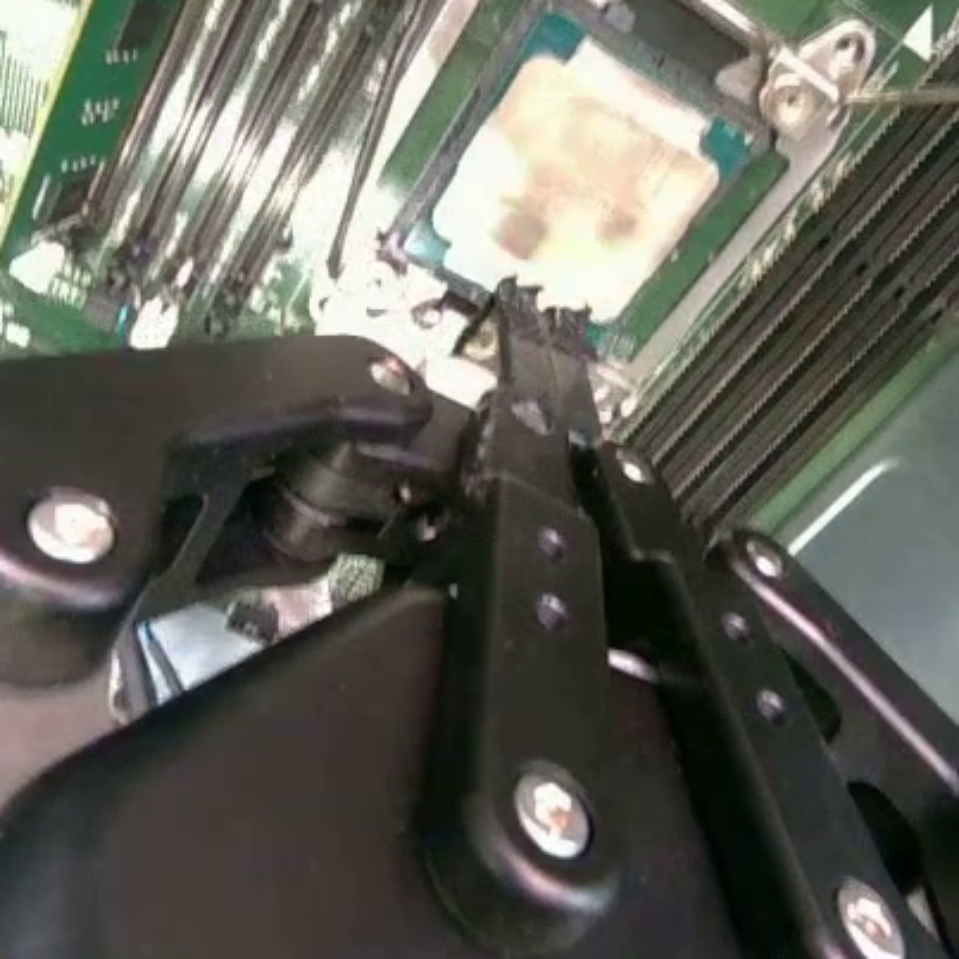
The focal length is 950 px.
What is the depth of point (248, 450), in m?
0.10
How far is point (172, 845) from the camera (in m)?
0.05
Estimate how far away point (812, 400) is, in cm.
20.5
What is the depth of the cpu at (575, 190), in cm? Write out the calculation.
True size ≈ 4.3 cm
Edges: (479, 126), (669, 253)
Apparent size = √((669 - 479)² + (253 - 126)²) = 229 px
Depth = focal length · true size / apparent size = 950 · 4.3 / 229 = 17.8 cm
